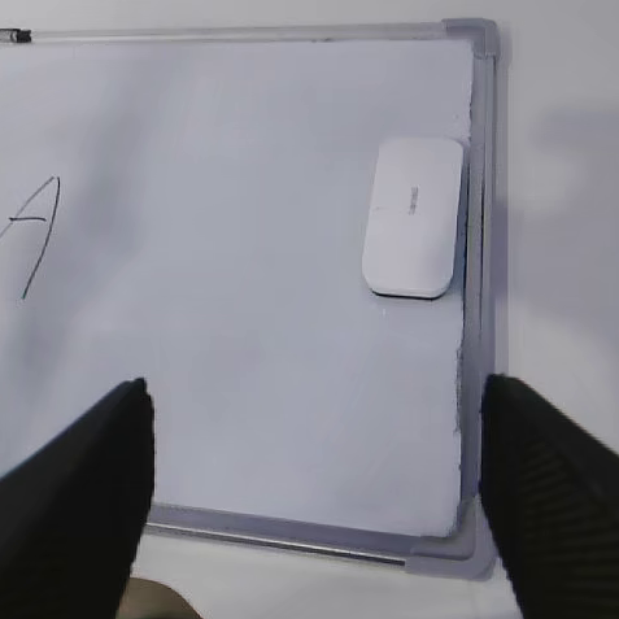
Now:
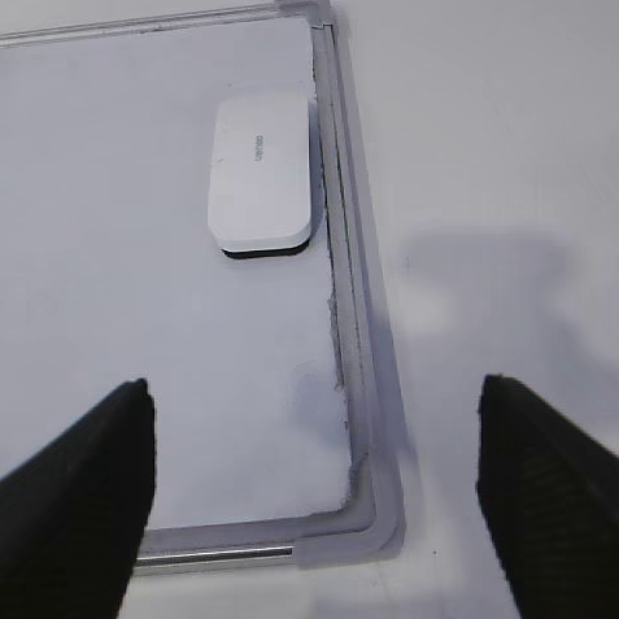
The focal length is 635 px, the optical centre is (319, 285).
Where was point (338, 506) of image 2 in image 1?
[445, 534]
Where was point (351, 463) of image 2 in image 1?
[459, 501]
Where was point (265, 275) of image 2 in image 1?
[404, 316]
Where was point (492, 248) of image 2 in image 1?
[612, 321]
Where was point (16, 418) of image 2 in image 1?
[202, 408]
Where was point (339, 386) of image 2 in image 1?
[457, 431]
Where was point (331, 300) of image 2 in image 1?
[459, 350]
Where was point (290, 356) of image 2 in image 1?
[418, 396]
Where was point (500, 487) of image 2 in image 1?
on the gripper
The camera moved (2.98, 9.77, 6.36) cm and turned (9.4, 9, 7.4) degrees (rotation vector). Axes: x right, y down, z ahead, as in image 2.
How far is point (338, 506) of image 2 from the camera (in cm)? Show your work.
Match in image 1: (445, 534)
Lens distortion: small
With the camera's turn undone = (445, 534) rotated by (-9.4, -9, -7.4) degrees = (389, 642)
Parallax in y = 642 − 506 = 136 px
Pixels from centre = 642 − 285 = 357 px
Depth = (focal length × move down − pixels from centre × move ahead) ÷ parallax = (635 × 9.77 − 357 × 6.36) ÷ 136 = (6203.95 − 2270.52) ÷ 136 = 3933.43 ÷ 136 = 28.9 cm
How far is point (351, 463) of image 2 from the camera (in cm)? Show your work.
Match in image 1: (459, 501)
Lens distortion: small
With the camera's turn undone = (459, 501) rotated by (-9.4, -9, -7.4) degrees = (398, 603)
Parallax in y = 603 − 463 = 140 px
Pixels from centre = 603 − 285 = 318 px
Depth = (focal length × move down − pixels from centre × move ahead) ÷ parallax = (635 × 9.77 − 318 × 6.36) ÷ 140 = (6203.95 − 2022.48) ÷ 140 = 4181.47 ÷ 140 = 29.9 cm
